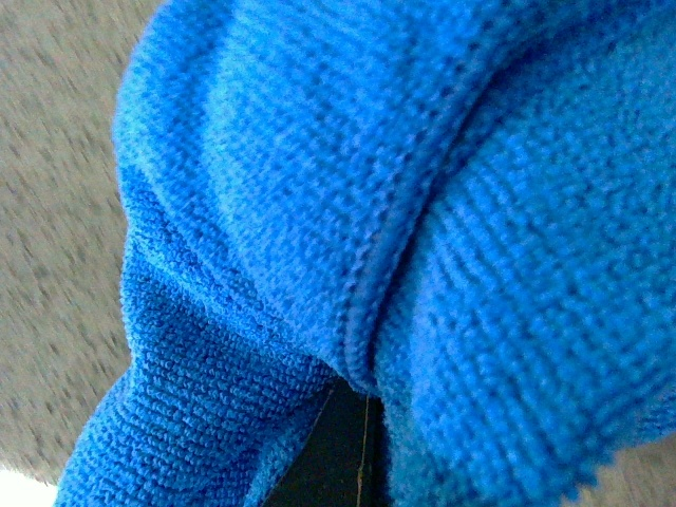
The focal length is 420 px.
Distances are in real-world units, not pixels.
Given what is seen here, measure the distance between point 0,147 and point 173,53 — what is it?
0.124 metres

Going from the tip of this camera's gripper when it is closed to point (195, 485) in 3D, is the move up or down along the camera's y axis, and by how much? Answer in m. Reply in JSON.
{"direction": "down", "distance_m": 0.022}

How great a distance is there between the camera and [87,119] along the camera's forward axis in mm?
146

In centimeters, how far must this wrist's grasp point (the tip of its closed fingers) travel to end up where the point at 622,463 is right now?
9.7

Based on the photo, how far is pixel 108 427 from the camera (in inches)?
3.19

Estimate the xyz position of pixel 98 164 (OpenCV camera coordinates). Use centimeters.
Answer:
(-8.3, -3.3, 14.5)

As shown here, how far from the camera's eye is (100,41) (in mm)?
149

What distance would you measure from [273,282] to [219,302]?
0.057 feet

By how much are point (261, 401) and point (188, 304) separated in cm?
2.4

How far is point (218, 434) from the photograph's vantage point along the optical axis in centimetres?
8.1

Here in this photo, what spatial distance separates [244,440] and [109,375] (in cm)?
7.8

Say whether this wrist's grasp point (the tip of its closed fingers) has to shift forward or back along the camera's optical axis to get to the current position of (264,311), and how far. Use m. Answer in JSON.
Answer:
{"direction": "back", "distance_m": 0.029}

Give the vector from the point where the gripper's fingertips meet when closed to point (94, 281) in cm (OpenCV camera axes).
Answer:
(-9.0, -1.5, 4.0)

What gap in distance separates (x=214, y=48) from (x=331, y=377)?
60 millimetres

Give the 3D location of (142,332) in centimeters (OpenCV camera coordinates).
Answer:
(-3.9, 1.4, 8.2)

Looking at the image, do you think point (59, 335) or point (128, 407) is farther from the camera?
point (59, 335)

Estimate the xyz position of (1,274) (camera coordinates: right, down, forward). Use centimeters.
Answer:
(-11.6, 0.5, 14.3)

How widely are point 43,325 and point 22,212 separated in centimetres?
4.0

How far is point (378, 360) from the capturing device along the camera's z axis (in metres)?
0.061

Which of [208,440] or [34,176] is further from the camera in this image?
[34,176]

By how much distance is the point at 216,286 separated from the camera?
0.073 m

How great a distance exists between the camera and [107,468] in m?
0.080

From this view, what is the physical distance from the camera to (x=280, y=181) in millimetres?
58

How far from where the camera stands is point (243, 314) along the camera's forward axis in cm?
7.4

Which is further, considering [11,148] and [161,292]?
[11,148]
